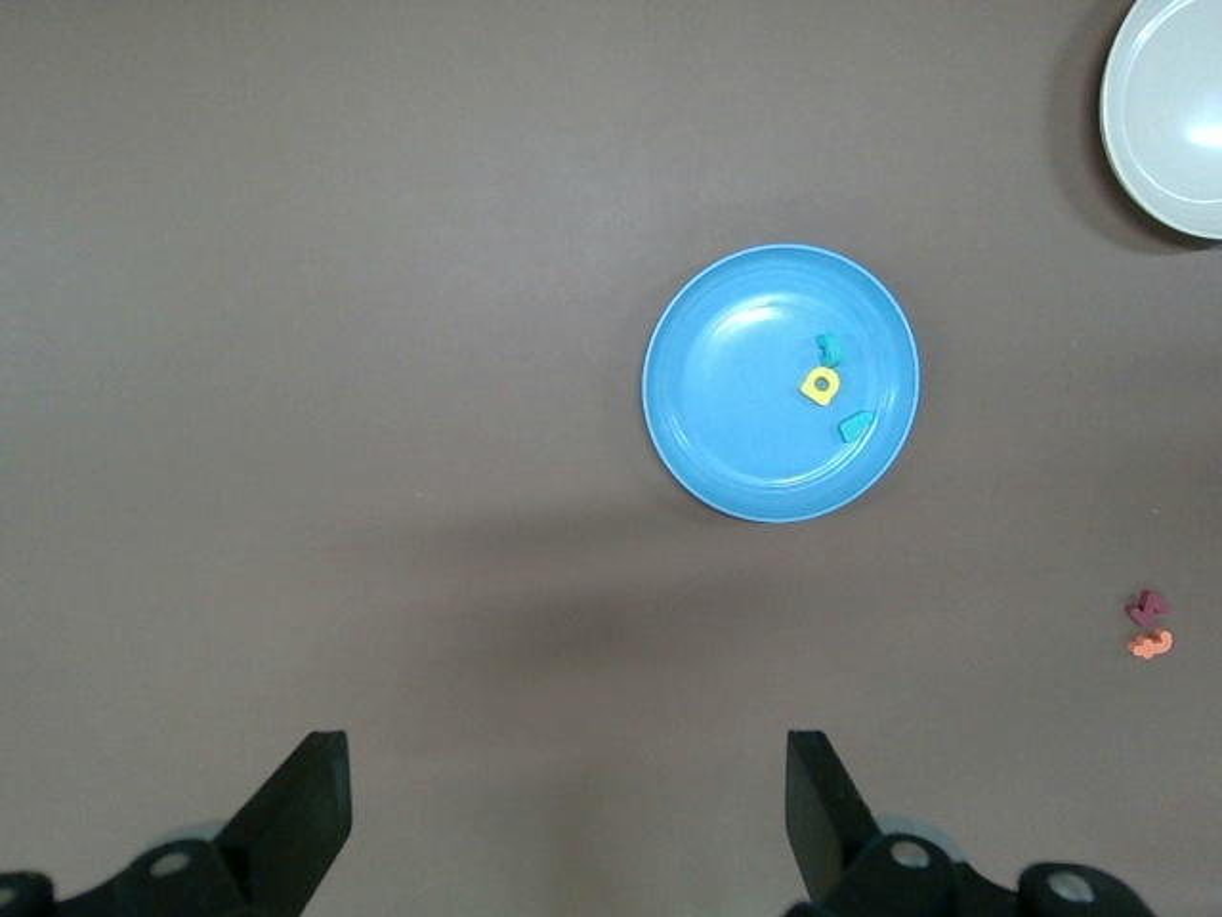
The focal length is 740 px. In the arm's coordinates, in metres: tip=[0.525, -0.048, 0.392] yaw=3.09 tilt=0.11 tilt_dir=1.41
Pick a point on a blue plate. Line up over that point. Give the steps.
Blue plate: at (745, 440)
Going straight down, the gripper lands at: (609, 446)
Gap right in the picture ≈ 0.101 m
Gap up in the picture ≈ 0.003 m
Picture right, in the arm's axes = (cos(yaw), sin(yaw)) = (cos(3.09), sin(3.09)) = (-0.999, 0.052)
Picture up, in the arm's axes = (-sin(yaw), cos(yaw)) = (-0.052, -0.999)
Move = gap right × picture right + gap up × picture up = 0.101 × (-0.999, 0.052) + 0.003 × (-0.052, -0.999) = (-0.101, 0.002) m
Target = tip + move = (0.525, -0.048) + (-0.101, 0.002) = (0.424, -0.046) m
Distance to move = √((-0.101)² + 0.002²) = 0.101 m
Already lined up (within 0.02 m)? 0.101 ≥ 0.02, so no
